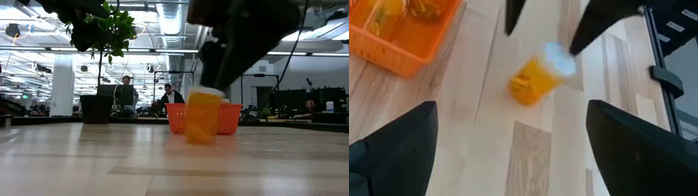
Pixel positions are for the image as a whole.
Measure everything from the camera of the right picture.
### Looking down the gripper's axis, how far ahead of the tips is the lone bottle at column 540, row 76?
0.20 m.

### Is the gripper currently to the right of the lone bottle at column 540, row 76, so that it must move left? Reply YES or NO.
NO.

